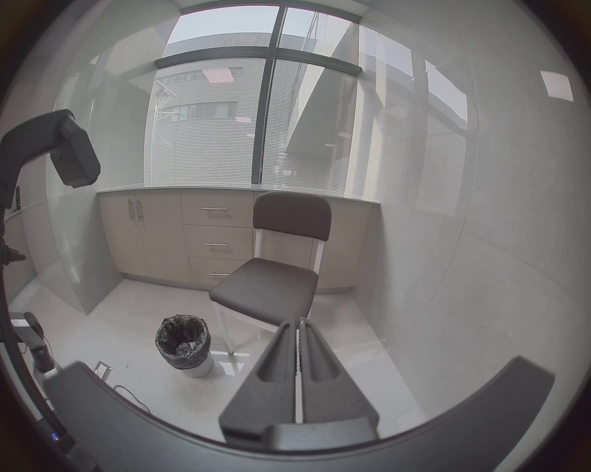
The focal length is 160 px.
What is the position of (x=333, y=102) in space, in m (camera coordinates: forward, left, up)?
(1.122, -0.339, 1.162)

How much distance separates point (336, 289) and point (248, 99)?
1719mm

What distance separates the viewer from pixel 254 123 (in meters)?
1.103

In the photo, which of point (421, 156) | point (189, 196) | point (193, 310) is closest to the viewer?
point (421, 156)

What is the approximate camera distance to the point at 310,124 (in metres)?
1.171

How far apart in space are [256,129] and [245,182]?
1.457 feet

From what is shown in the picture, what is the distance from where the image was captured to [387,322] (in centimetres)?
80.0

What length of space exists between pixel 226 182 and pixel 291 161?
0.587 m

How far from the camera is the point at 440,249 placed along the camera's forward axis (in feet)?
1.746

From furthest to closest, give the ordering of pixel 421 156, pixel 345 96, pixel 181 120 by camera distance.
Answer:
pixel 345 96
pixel 181 120
pixel 421 156

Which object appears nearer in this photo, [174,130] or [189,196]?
[189,196]

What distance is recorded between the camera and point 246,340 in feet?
2.599

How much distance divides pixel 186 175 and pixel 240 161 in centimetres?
52.7

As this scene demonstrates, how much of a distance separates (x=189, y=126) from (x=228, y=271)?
1267 mm

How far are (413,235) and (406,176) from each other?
319 millimetres

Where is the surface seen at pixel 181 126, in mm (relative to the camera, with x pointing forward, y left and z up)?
(1028, 985, 955)

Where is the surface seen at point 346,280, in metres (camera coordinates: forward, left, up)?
(1.164, -0.396, -0.343)

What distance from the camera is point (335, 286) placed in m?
1.170

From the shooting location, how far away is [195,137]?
1.093 m

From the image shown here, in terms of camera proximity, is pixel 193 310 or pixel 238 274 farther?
pixel 193 310

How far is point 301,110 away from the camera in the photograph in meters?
1.114

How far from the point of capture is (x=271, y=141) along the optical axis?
3.858 ft

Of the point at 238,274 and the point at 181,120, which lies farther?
the point at 181,120
